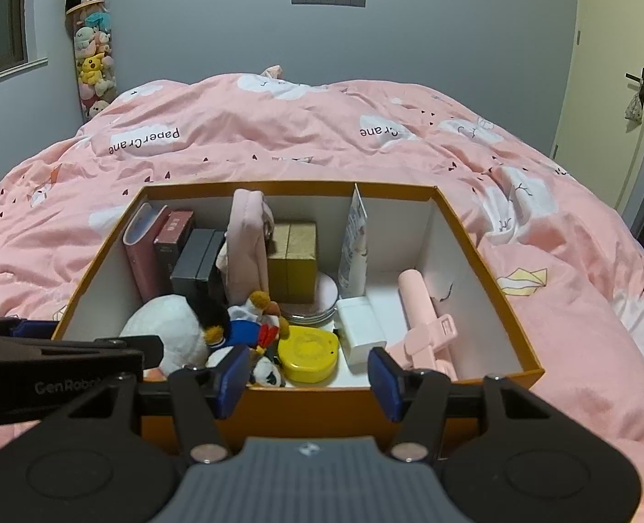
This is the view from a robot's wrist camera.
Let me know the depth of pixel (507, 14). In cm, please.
Somewhere near 151.8 cm.

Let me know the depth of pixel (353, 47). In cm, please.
Somewhere near 177.1 cm.

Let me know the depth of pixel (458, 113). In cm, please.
Somewhere near 100.1 cm.

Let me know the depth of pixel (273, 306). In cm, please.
Somewhere near 29.6 cm.

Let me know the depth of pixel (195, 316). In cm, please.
Somewhere near 24.2 cm.

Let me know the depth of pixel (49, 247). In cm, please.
Somewhere near 39.3 cm.

